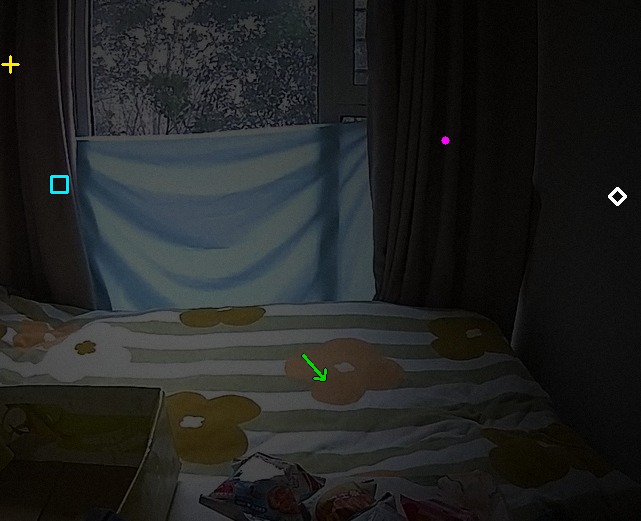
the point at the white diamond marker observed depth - 3.1ft.
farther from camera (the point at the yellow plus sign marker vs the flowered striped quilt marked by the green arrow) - The point at the yellow plus sign marker.
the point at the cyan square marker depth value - 4.9ft.
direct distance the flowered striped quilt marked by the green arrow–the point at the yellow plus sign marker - 5.4ft.
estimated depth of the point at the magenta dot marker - 4.8ft.
